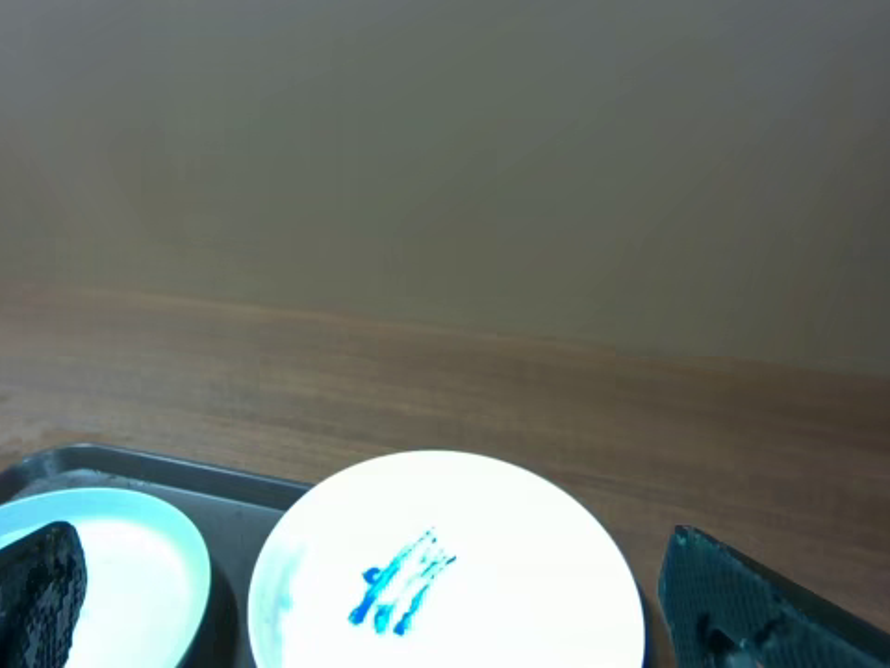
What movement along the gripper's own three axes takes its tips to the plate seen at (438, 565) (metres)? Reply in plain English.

0.034 m right, 0.174 m down and 0.167 m forward to reach the plate seen at (438, 565).

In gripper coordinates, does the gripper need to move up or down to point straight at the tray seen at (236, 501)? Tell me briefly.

You'd move down.

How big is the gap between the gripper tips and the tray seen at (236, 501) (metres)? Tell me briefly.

Estimated at 0.318 m.

